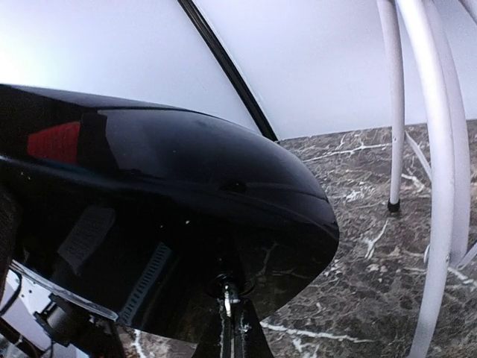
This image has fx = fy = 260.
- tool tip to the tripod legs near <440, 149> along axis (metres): 0.027
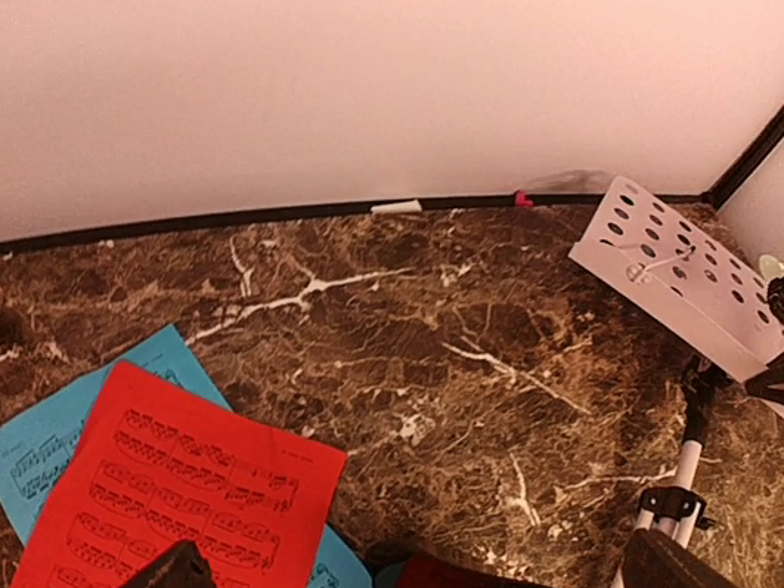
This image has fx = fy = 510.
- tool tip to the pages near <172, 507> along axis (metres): 0.176
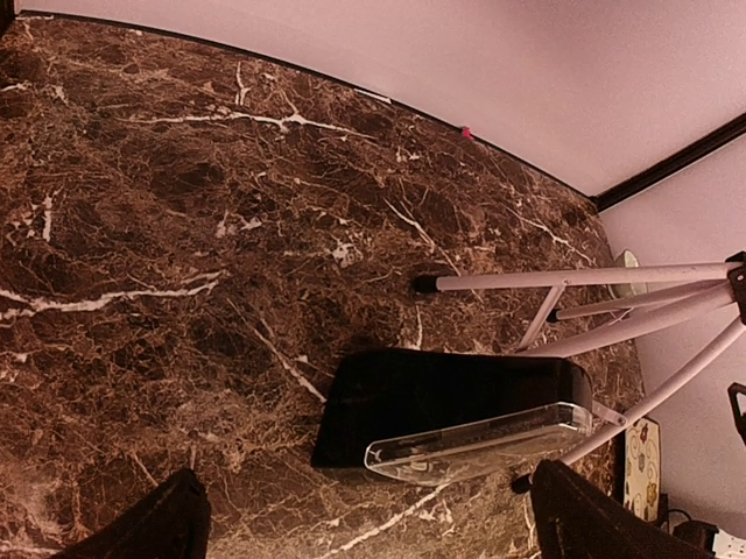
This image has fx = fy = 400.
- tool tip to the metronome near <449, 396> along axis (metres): 0.119
